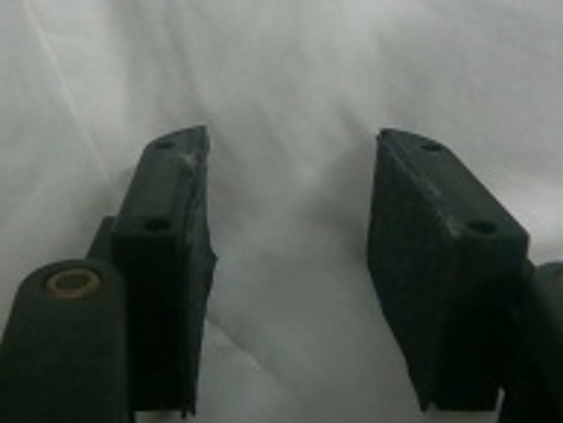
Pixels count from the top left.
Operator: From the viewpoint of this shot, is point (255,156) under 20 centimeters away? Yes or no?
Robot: yes
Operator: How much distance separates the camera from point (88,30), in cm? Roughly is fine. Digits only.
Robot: 12
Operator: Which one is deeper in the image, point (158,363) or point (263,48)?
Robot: point (263,48)
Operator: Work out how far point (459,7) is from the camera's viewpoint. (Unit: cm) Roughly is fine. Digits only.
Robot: 12
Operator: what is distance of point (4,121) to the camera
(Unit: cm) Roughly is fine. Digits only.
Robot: 11
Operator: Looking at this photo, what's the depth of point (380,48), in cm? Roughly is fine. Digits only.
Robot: 12
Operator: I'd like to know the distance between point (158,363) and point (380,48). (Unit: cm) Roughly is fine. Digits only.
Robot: 7
